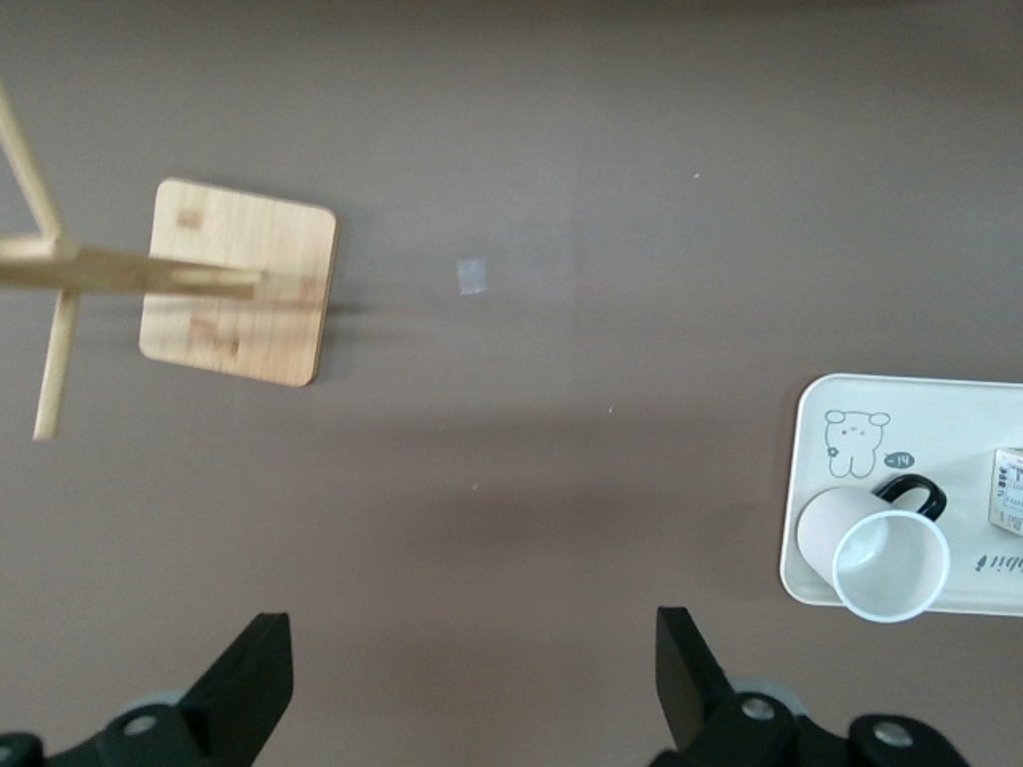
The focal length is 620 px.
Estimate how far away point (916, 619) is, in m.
0.590
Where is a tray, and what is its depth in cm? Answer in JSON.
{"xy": [939, 430], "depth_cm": 56.4}
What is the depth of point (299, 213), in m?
0.543
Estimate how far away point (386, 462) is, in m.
0.579
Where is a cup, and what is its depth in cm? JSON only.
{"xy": [879, 552], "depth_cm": 57.3}
